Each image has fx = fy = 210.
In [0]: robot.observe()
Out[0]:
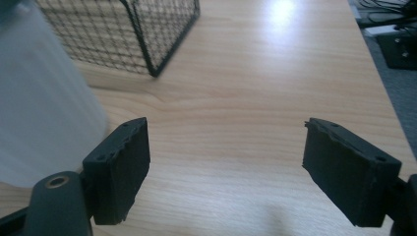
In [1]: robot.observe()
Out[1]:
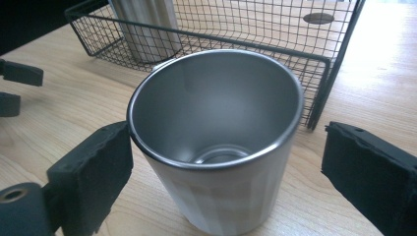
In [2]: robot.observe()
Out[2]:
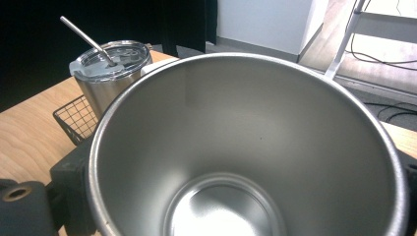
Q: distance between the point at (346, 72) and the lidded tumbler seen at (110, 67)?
around 1.85 m
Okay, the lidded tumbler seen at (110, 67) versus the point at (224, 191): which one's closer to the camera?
the point at (224, 191)
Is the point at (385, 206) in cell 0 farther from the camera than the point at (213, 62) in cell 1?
nope
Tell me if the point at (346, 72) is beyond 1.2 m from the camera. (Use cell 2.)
yep
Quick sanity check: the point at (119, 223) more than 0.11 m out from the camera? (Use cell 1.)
yep
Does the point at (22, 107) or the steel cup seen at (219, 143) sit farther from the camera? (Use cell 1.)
the point at (22, 107)
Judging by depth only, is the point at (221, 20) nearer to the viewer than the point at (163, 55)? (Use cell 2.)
nope
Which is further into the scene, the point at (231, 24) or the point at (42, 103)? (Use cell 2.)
the point at (231, 24)
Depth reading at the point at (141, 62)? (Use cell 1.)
around 0.34 m
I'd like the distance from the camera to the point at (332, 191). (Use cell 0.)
around 0.08 m
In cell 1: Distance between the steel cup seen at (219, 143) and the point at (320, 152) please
around 0.09 m
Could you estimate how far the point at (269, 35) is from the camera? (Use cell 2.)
around 1.73 m
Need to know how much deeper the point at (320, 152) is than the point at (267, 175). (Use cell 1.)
around 0.10 m
